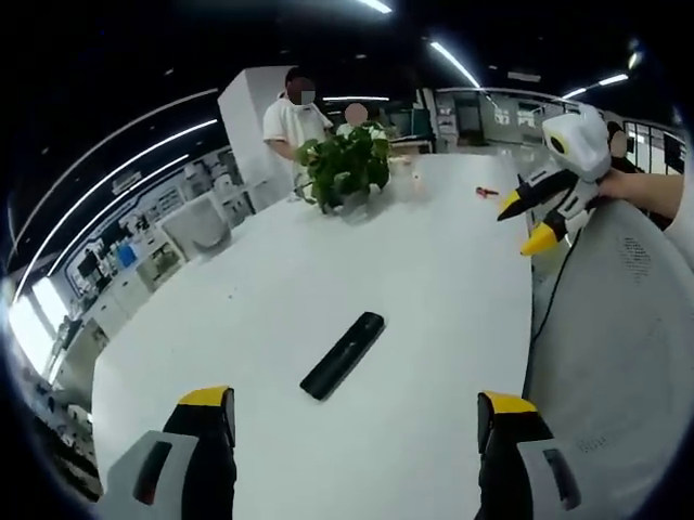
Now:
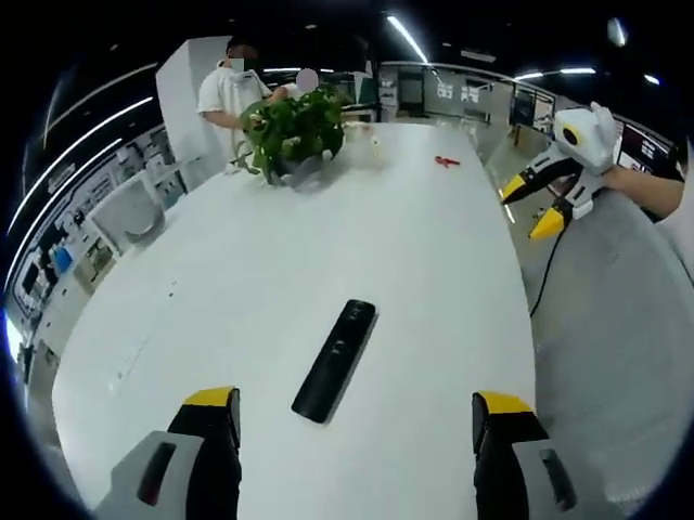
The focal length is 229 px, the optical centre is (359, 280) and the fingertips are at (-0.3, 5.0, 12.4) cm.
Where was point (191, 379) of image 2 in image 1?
[219, 369]
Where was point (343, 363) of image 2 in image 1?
[349, 357]
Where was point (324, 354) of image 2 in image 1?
[335, 350]
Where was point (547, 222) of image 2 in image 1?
[536, 237]
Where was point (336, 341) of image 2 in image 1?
[348, 343]
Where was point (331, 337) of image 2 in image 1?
[343, 339]
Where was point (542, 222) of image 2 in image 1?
[533, 238]
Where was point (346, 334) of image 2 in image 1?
[356, 337]
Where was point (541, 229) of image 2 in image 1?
[531, 244]
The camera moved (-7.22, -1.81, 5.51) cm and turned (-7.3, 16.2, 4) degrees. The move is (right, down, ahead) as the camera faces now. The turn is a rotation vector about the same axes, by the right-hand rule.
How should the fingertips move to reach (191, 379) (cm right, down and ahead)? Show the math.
Same point in image 1: (219, 369)
Lens distortion: too large to triangulate
Depth ≈ 22.2 cm
Right of the camera ≈ -22.3 cm
Down from the camera ≈ 13.2 cm
From the fingertips = (right, down, depth) - fingertips = (-22.3, 13.2, 22.2) - (-0.3, 5.0, 12.4) = (-22.0, 8.2, 9.8) cm
Would closing now pinch that exact spot? no
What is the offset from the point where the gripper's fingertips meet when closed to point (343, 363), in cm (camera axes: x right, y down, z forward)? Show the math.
Same point in image 1: (349, 357)
Lens distortion: small
With the camera's turn undone = (349, 357) rotated by (7.3, -16.2, -4) degrees = (288, 331)
Parallax in x = 288 - 343 = -55 px
Pixels from centre = 288 - 359 = -71 px
Depth = (focal length * move right - pixels from centre * move ahead) / parallax = (229 * (-7.22) - (-71) * 5.51) / (-55) = (-1653.38 - (-391.21)) / (-55) = -1262.17 / (-55) = 22.9 cm
Right of the camera ≈ -1.6 cm
Down from the camera ≈ 8.7 cm
From the fingertips = (right, down, depth) - fingertips = (-1.6, 8.7, 22.9) - (-0.3, 5.0, 12.4) = (-1.3, 3.7, 10.5) cm
Would closing now pinch that exact spot? no
